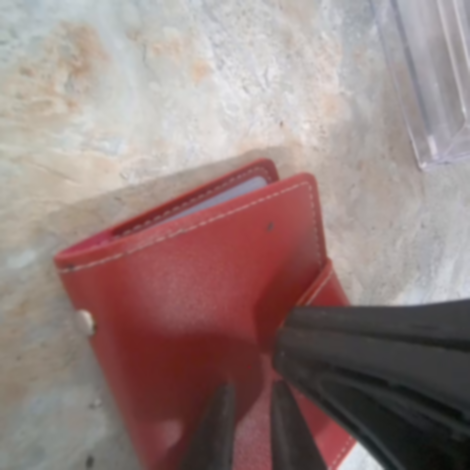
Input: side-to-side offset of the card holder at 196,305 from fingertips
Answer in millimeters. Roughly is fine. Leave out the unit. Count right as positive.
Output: -15
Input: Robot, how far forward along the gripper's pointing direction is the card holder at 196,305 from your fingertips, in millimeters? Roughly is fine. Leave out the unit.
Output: 10
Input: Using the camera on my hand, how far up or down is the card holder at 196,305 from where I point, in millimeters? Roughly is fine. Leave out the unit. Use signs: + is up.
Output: +24
